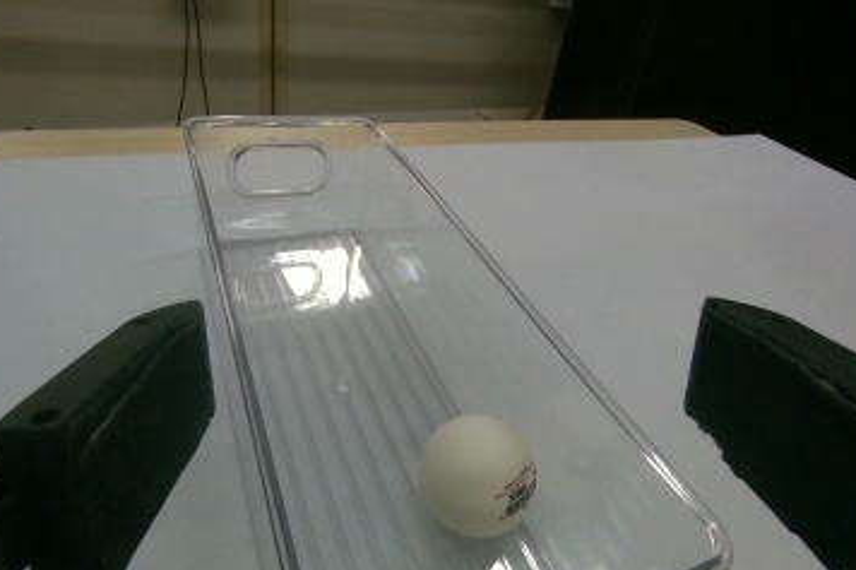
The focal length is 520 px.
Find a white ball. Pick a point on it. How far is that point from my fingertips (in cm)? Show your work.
Where the fingertips would meet: at (441, 323), depth ≈ 11.4 cm
White ball: at (479, 475), depth ≈ 17.0 cm
Ahead = object depth - fingertip depth = 17.0 - 11.4 = 5.6 cm
Right of the fingertips ≈ 1.7 cm
Down from the fingertips ≈ 5.3 cm
Straight-line distance = √(ahead² + right² + down²) = √(5.6² + 1.7² + 5.3²) = 7.9 cm
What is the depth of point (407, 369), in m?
0.251
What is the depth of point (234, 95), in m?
1.480
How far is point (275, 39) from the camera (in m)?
1.438
